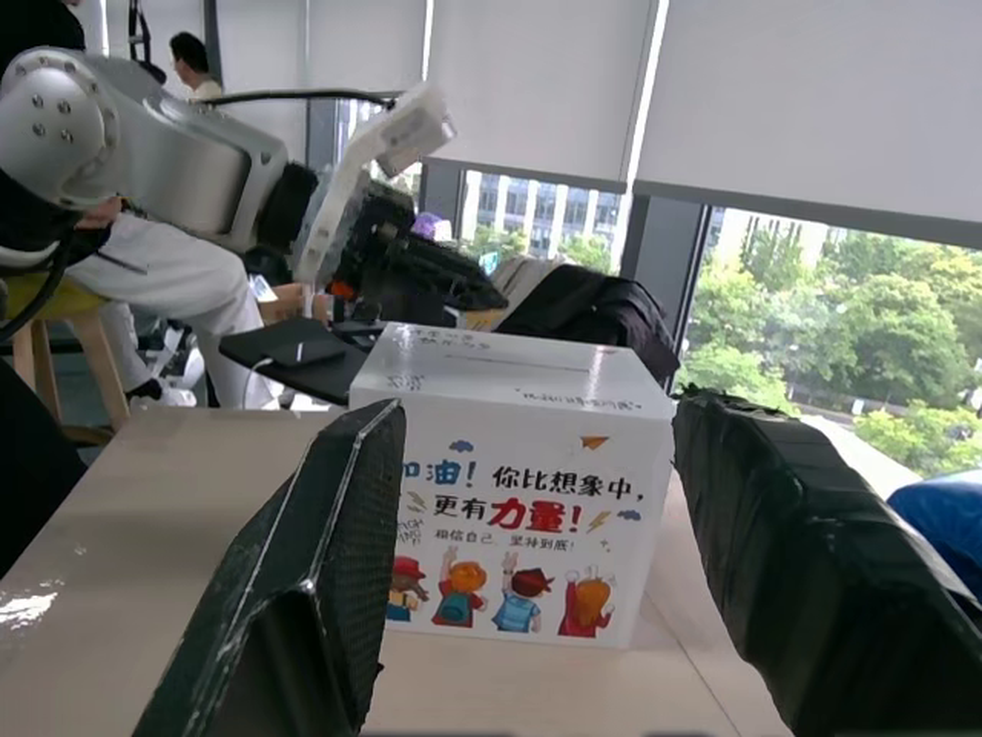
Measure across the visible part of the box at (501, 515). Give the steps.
Physical size ≈ 17.9 cm
Edges: (489, 639), (520, 338)
Apparent size = √((520 - 489)² + (639 - 338)²) = 303 px
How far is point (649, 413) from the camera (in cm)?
29.9
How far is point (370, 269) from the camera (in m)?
0.329
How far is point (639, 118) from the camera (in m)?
0.934
